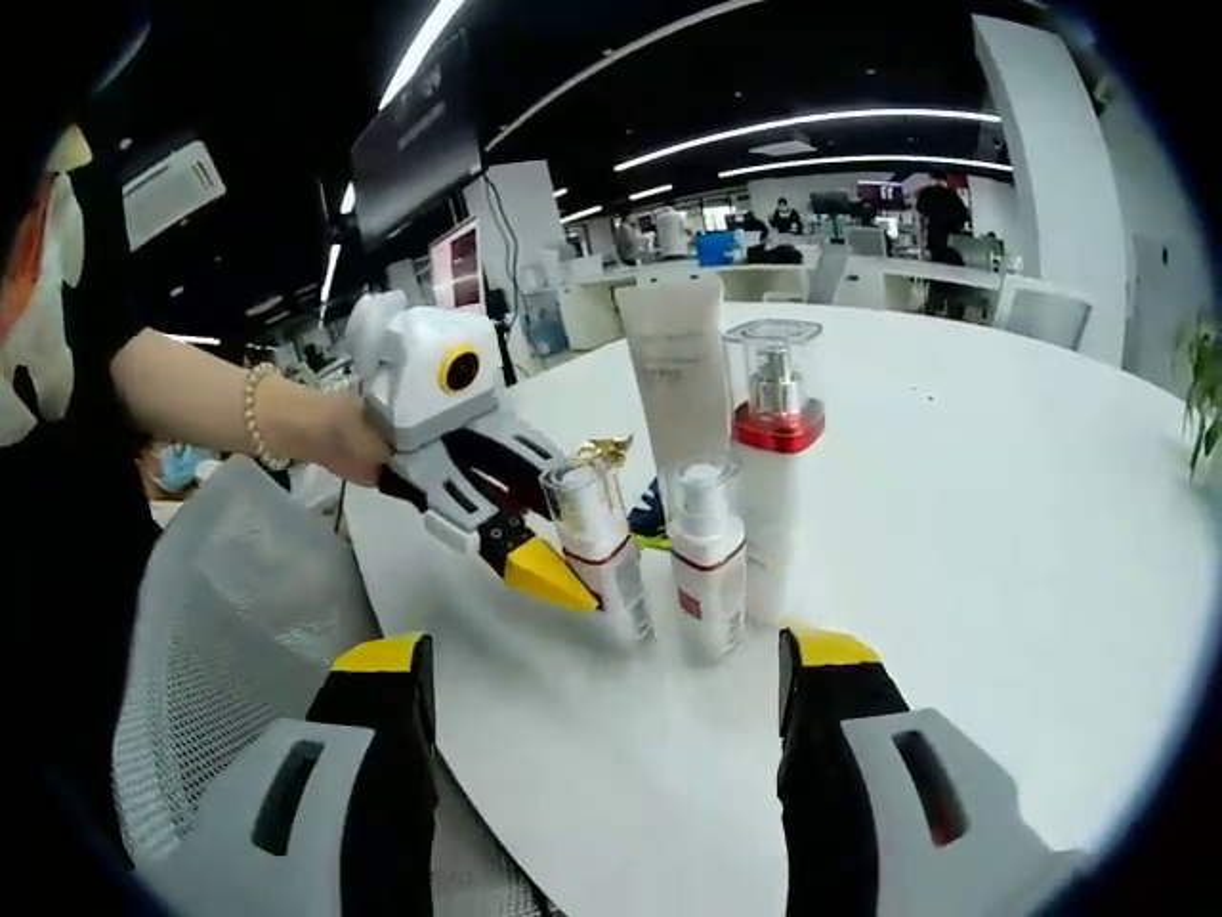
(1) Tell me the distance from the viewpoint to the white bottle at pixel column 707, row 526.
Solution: Roughly 15.7 centimetres.
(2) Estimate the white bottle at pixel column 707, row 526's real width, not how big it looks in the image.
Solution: Roughly 3.1 centimetres.
